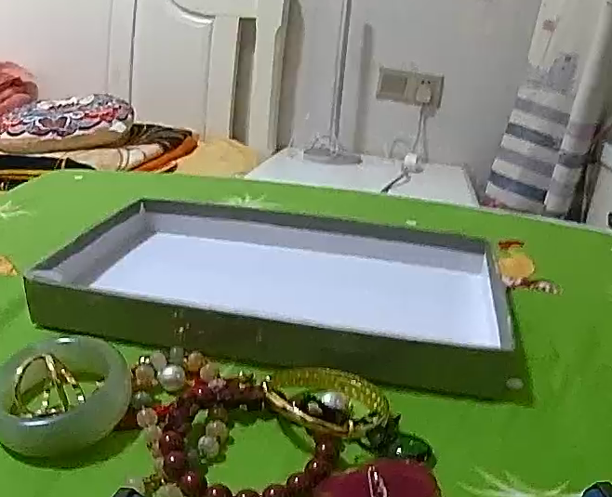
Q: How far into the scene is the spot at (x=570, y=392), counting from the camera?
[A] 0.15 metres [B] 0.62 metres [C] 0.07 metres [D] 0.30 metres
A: D
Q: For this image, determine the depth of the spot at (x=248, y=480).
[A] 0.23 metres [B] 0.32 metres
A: A
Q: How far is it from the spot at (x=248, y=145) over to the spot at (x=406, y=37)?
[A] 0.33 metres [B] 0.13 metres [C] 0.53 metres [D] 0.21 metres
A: C
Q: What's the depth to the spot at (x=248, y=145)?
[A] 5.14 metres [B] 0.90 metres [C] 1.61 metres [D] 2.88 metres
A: C
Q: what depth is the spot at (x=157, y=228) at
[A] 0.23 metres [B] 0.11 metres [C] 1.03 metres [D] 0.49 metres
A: D
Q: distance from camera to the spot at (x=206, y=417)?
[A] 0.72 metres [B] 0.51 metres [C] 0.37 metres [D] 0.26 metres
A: D
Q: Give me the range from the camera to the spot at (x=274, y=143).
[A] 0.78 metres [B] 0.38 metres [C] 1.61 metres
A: C
